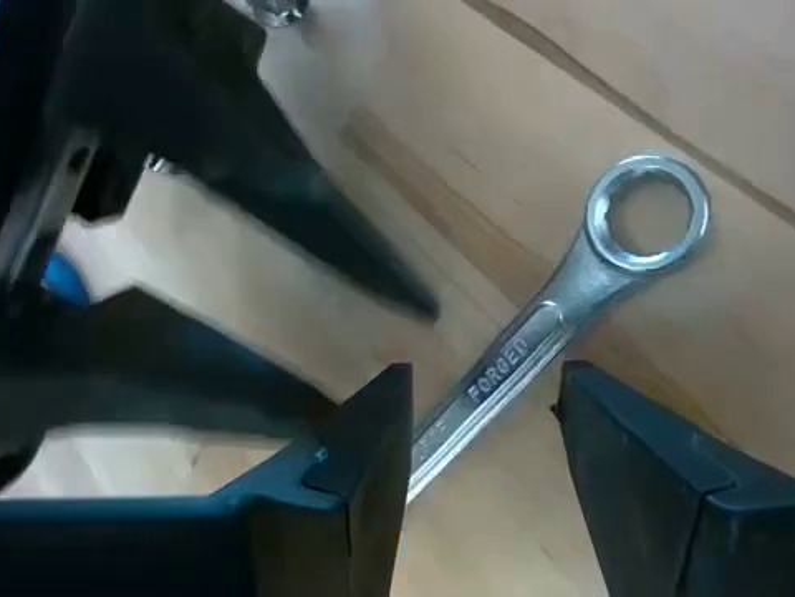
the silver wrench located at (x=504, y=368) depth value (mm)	108
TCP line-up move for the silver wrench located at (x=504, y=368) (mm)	left 1 / up 4
